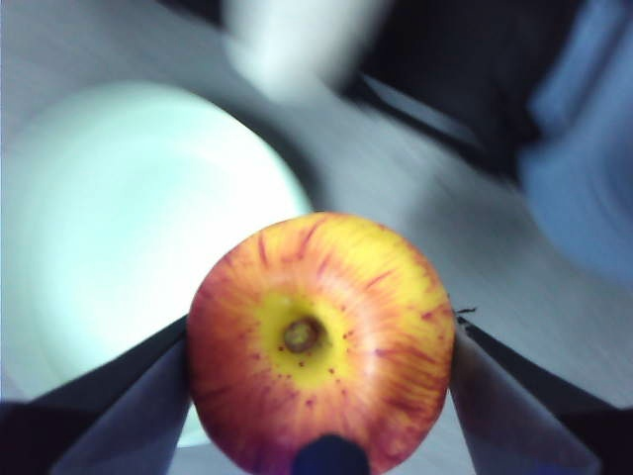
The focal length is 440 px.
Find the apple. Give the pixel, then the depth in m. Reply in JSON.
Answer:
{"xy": [321, 341], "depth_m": 0.103}

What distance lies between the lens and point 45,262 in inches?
11.37

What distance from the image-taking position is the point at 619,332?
0.24 metres

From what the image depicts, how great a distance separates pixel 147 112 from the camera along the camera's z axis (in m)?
0.28

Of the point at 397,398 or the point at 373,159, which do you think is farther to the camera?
the point at 373,159

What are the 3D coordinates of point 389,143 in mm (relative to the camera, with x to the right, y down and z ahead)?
(39, -55, 266)

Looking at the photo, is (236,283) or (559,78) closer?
(236,283)

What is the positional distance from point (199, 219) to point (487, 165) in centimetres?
17.4

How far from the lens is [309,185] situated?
273 mm

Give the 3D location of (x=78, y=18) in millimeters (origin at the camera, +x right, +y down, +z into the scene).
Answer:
(-168, -149, 306)

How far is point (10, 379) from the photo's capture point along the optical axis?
0.986ft

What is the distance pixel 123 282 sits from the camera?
286 millimetres

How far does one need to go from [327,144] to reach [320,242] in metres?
0.17

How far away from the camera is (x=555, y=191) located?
21.1 centimetres

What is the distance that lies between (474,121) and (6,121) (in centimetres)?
31.1

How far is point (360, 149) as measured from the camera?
268mm

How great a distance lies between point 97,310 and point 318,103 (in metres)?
0.19

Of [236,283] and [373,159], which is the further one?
[373,159]
